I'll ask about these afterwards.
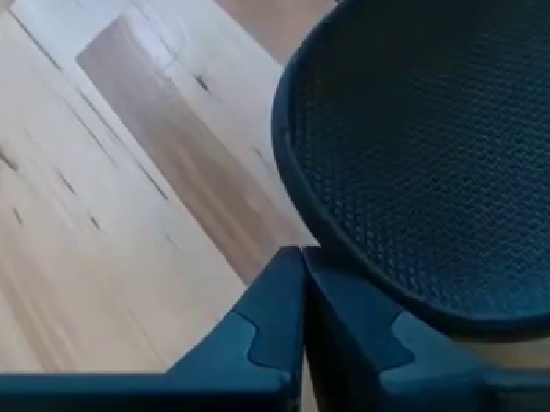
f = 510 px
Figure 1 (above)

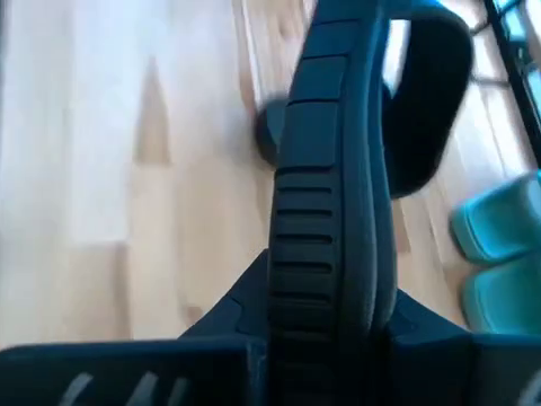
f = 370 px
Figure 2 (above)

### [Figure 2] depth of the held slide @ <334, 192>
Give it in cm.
6.8

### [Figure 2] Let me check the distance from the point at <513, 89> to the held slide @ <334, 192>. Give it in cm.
72.3

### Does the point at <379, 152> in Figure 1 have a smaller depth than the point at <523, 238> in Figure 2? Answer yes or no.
yes

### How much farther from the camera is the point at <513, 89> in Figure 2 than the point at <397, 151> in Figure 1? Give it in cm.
51.8

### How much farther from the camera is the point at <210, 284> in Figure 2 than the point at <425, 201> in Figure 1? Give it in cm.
20.8

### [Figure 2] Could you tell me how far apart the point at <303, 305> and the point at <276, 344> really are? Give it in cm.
0.9

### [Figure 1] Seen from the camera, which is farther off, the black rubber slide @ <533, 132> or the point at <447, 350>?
black rubber slide @ <533, 132>

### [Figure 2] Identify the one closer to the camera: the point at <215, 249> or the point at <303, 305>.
point at <303, 305>

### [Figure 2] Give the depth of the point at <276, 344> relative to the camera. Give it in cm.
6.5

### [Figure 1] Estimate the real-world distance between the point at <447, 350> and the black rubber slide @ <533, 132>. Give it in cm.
6.2

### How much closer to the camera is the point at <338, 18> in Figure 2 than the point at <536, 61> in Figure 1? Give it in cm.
2.6

